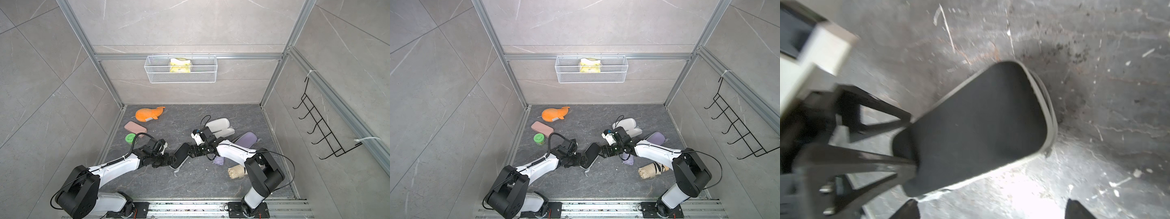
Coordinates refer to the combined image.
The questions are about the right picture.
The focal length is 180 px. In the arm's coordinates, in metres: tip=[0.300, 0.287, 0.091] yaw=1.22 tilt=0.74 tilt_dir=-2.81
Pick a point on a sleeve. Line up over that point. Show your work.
Sleeve: at (978, 125)
Spot straight below the gripper: (1040, 171)
Error right in the picture ≈ -0.033 m
Error up in the picture ≈ 0.040 m
Picture right, in the arm's axes = (cos(yaw), sin(yaw)) = (cos(1.22), sin(1.22)) = (0.344, 0.939)
Picture up, in the arm's axes = (-sin(yaw), cos(yaw)) = (-0.939, 0.344)
Move = error right × picture right + error up × picture up = -0.033 × (0.344, 0.939) + 0.040 × (-0.939, 0.344) = (-0.049, -0.017) m
Target = tip + move = (0.300, 0.287) + (-0.049, -0.017) = (0.251, 0.270) m
Distance to move = √((-0.049)² + (-0.017)²) = 0.052 m
Lined up already (within 0.02 m)? 0.052 ≥ 0.02, so no
